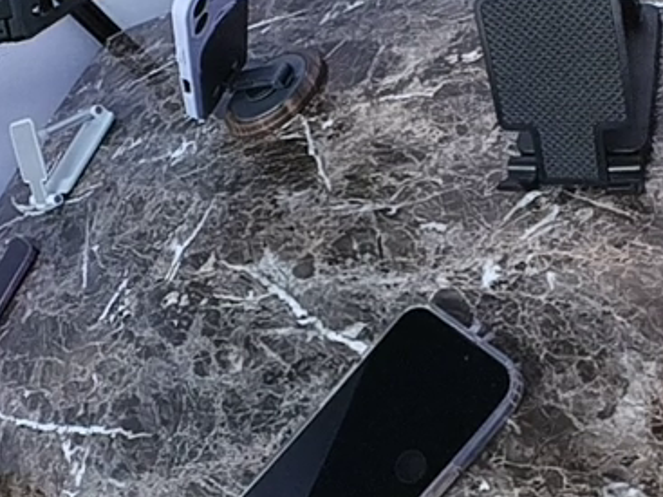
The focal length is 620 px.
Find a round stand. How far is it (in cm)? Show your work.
Position in the image: (262, 103)
Opposite edges: (231, 131), (310, 52)
Apparent size = sqrt((310 - 231)^2 + (131 - 52)^2) = 112 px
Actual size: about 9.0 cm
Depth = focal length * actual size / apparent size = 620 * 9.0 / 112 = 49.8 cm
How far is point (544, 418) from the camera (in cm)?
23.3
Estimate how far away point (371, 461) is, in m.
0.26
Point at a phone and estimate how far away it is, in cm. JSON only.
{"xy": [430, 393], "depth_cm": 25.8}
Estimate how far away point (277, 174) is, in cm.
42.2
